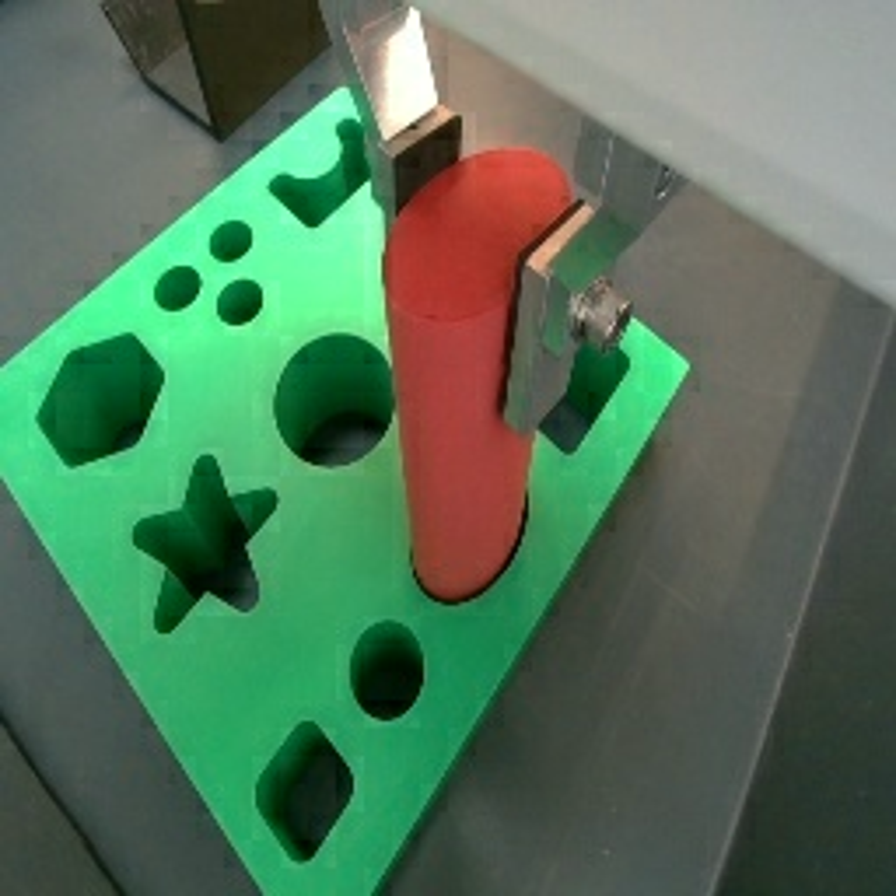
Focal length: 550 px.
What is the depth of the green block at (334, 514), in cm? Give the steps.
Physical size ≈ 23.0 cm
Edges: (75, 312), (516, 657)
Apparent size = √((516 − 75)² + (657 − 312)²) = 560 px
Distance from the camera = focal length × physical size / apparent size = 550 × 23.0 / 560 = 22.6 cm
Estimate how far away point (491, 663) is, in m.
0.197
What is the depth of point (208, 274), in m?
0.265
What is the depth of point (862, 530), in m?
0.256
